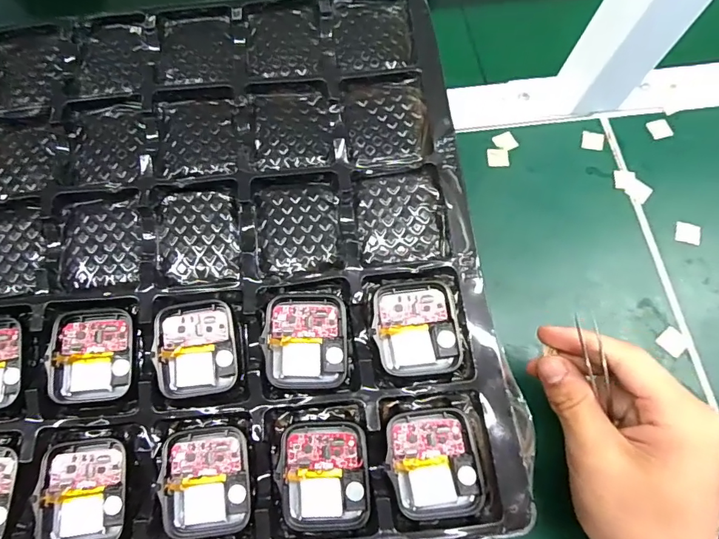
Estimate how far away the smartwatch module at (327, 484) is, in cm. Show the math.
Edge pixels: (321, 424), (321, 531)
Physical size ≈ 4.6 cm
Size in pixels = 531 - 424 = 107 px
Focal length ≈ 450 px
Depth = focal length * physical size / size in pixels = 450 * 4.6 / 107 = 19.3 cm
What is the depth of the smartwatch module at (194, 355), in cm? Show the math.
Edge pixels: (194, 303), (194, 396)
Physical size ≈ 4.3 cm
Size in pixels = 396 - 303 = 93 px
Depth = focal length * physical size / size in pixels = 450 * 4.3 / 93 = 20.8 cm
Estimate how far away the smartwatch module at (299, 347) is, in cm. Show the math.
Edge pixels: (302, 296), (302, 388)
Physical size ≈ 4.2 cm
Size in pixels = 388 - 296 = 92 px
Depth = focal length * physical size / size in pixels = 450 * 4.2 / 92 = 20.5 cm
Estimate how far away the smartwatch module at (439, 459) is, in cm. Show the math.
Edge pixels: (434, 411), (434, 520)
Physical size ≈ 4.6 cm
Size in pixels = 520 - 411 = 109 px
Depth = focal length * physical size / size in pixels = 450 * 4.6 / 109 = 19.0 cm
